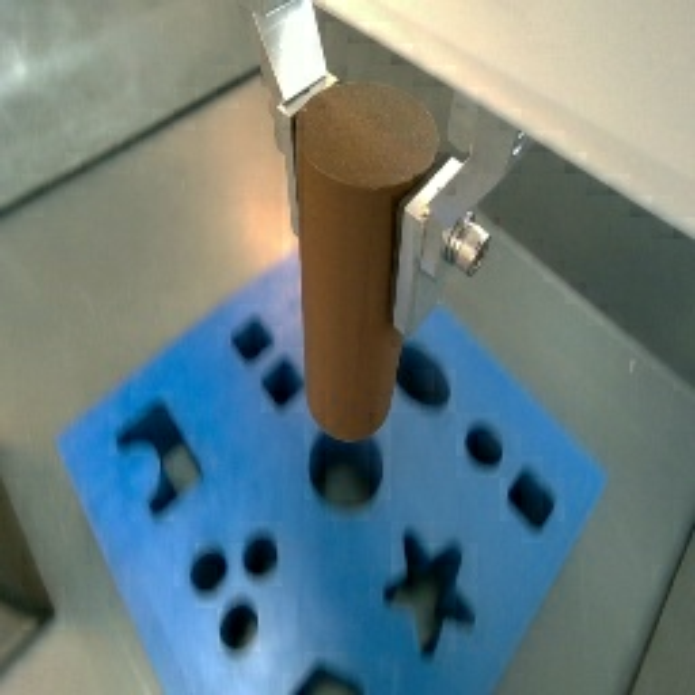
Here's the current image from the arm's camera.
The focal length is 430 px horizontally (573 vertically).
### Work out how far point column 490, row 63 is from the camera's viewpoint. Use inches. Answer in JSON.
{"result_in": 2.9}

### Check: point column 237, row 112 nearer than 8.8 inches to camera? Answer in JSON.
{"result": false}

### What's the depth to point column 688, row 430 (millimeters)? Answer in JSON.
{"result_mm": 316}

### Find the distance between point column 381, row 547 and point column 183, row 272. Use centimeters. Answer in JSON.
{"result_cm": 25.3}

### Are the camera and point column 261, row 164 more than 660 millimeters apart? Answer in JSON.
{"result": false}

